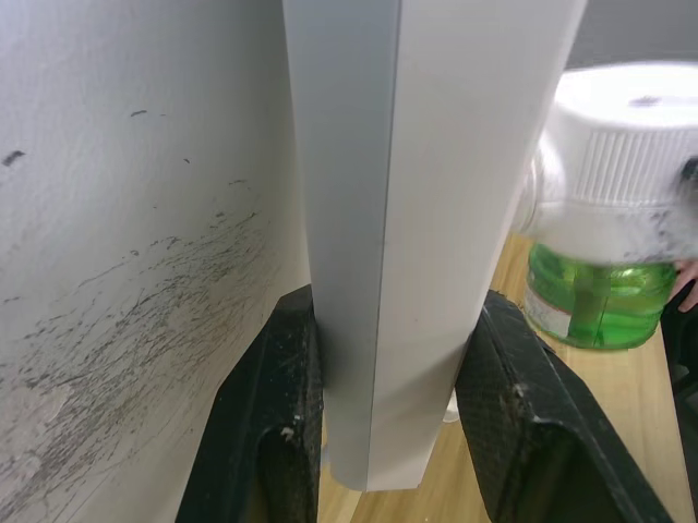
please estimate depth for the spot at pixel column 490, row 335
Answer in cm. Its depth is about 6.9 cm.
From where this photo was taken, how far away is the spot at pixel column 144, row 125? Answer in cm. I'd say 6.6 cm.
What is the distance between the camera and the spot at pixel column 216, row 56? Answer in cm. Roughly 7.4 cm from the viewpoint.
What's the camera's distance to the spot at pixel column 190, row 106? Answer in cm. Looks like 7.2 cm.
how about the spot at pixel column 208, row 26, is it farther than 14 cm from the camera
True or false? false
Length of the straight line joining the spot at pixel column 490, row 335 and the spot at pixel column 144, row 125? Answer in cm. roughly 6.3 cm
